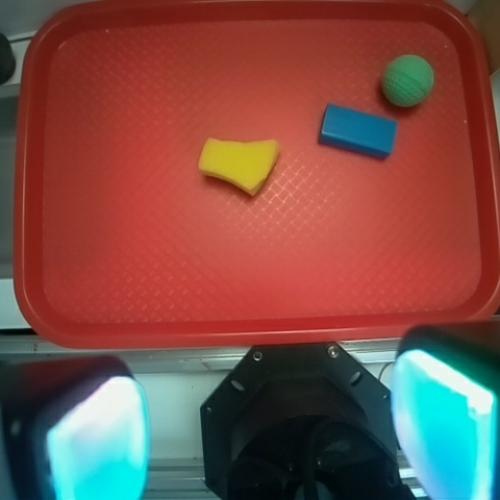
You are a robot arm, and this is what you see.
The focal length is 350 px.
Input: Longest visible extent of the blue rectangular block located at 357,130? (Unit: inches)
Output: around 2.4 in
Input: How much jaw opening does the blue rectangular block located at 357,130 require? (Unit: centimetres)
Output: around 3.3 cm
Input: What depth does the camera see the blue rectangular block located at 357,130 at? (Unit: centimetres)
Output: around 28.1 cm
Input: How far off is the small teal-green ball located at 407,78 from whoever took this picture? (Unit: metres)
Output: around 0.268 m
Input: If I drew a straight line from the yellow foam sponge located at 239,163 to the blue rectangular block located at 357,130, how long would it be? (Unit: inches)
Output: around 4.0 in
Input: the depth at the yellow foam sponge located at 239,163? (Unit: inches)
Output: around 10.6 in
